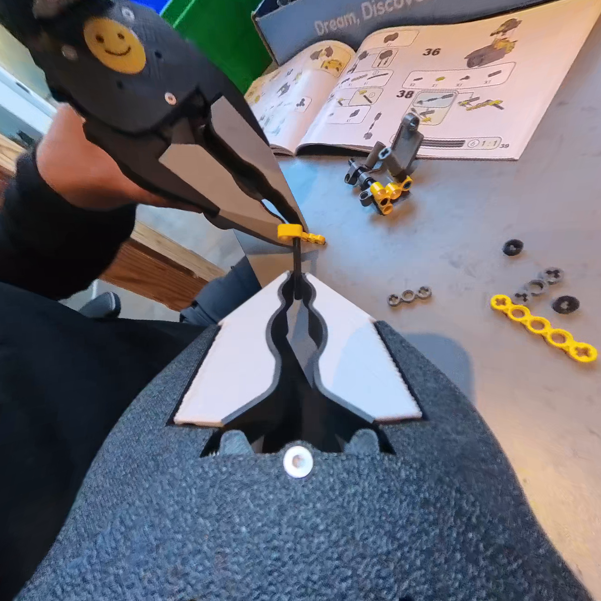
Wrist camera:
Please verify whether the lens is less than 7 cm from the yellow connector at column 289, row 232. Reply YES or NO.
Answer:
NO
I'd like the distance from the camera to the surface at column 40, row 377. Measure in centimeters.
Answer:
15.5 cm
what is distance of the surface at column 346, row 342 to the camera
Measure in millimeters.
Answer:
88 mm
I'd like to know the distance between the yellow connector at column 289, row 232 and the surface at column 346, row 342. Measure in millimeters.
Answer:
92 mm
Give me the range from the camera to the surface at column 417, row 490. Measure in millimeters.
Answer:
48 mm
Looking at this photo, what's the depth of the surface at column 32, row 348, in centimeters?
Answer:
16.4 cm
